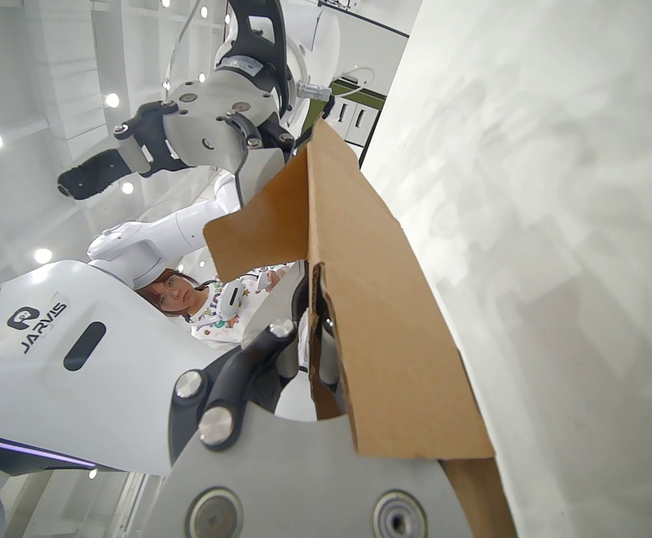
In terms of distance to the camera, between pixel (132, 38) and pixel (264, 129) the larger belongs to pixel (132, 38).
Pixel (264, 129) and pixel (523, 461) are 0.267 m apart.
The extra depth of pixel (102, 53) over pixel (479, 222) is 3.356 m.
